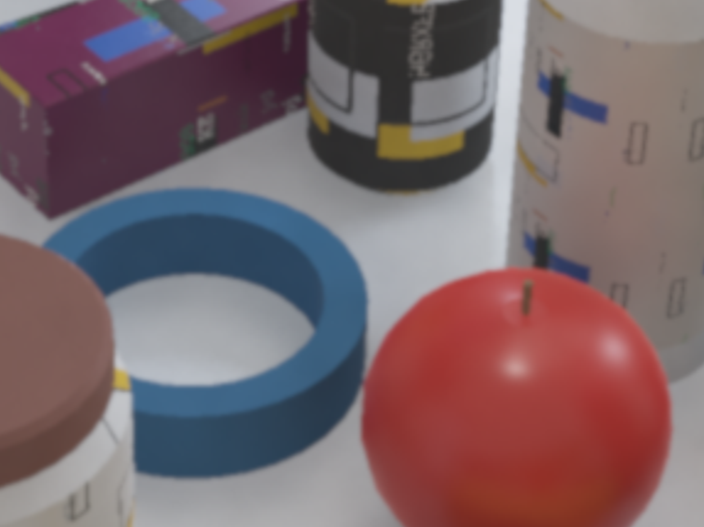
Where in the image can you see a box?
(150, 72)

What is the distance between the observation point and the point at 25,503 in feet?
1.83

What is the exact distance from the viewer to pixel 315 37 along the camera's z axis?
832 millimetres

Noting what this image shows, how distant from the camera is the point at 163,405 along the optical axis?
74.1 centimetres

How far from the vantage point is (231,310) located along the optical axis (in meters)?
0.81

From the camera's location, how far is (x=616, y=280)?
29.95 inches
